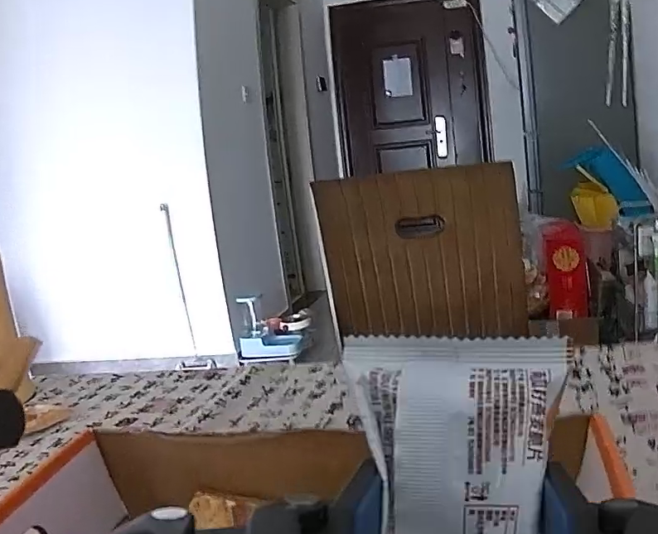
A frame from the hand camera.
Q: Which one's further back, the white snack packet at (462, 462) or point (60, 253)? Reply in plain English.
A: The more distant is point (60, 253).
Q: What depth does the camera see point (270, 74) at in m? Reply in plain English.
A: Close to 3.7 m.
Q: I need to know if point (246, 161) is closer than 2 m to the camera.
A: no
